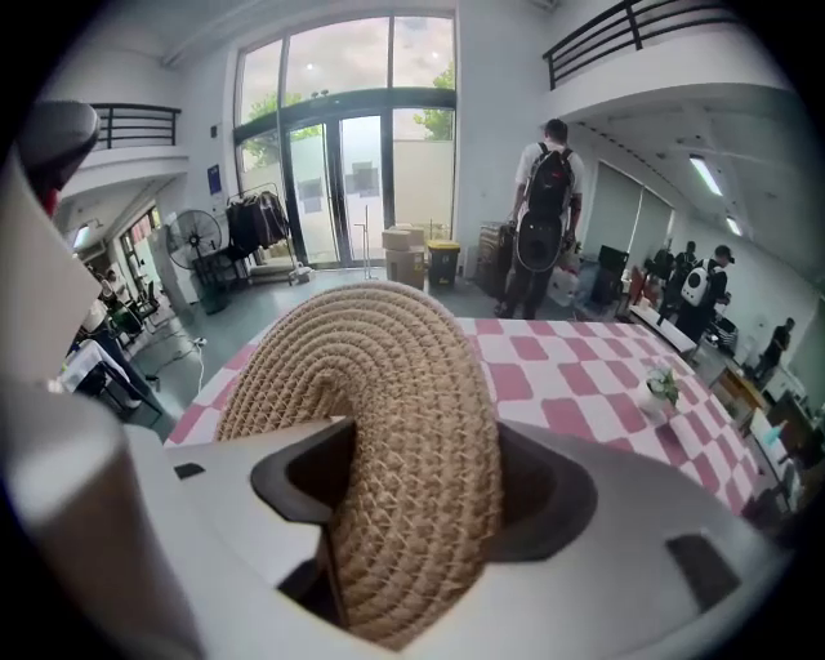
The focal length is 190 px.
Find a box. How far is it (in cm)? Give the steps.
Pixel: (405, 264)
Endpoints: (387, 268), (424, 268)
Size in the image = 424 - 387 = 37 px
Real size ~ 46.9 cm
Distance = focal length * real size / size in the image = 190 * 46.9 / 37 = 240.8 cm
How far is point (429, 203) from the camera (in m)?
2.63
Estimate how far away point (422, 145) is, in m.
2.15
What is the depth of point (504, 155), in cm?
203.2
